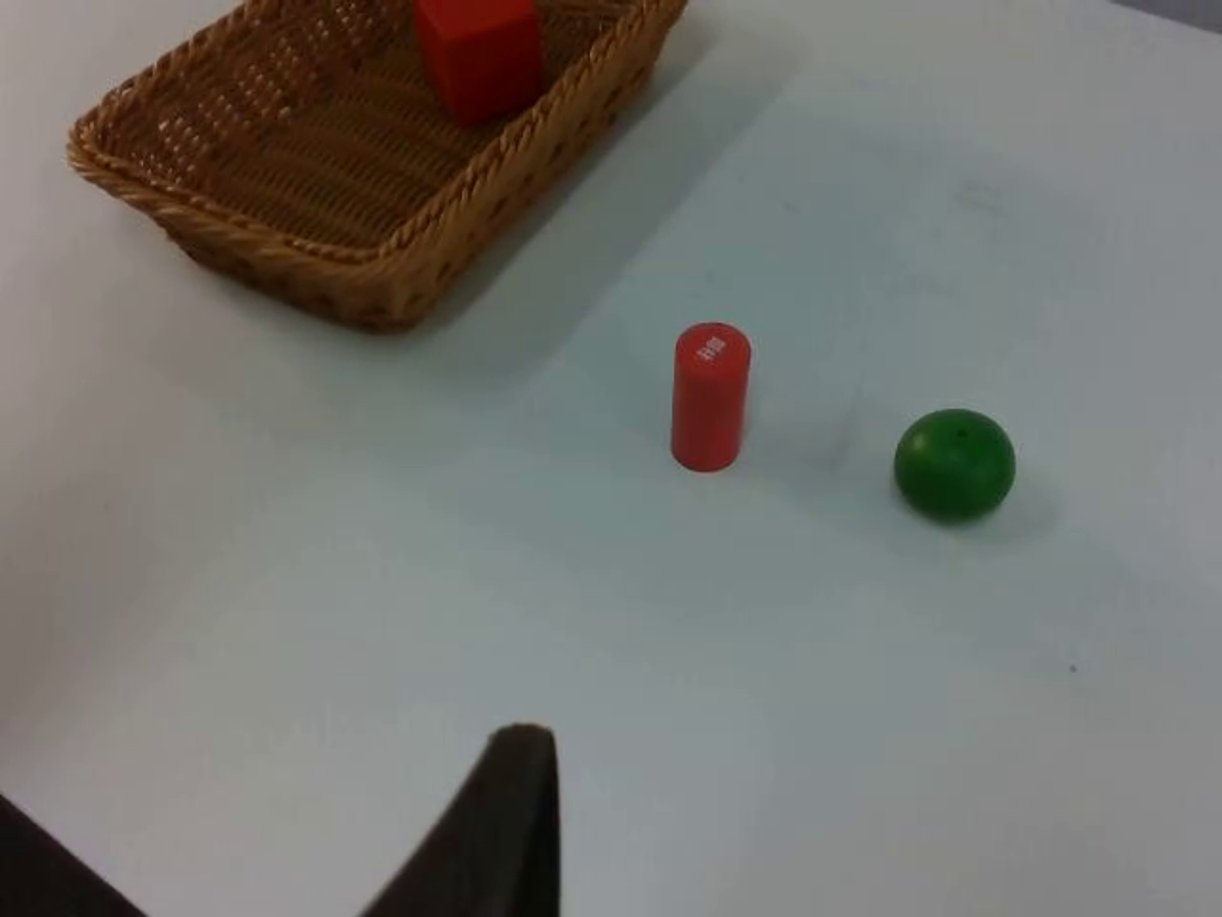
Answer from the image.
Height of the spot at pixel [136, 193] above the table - 6.5 cm
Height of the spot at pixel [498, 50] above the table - 5.6 cm
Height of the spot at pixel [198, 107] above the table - 4.3 cm
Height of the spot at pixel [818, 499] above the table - 0.0 cm
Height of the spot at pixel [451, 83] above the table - 4.3 cm
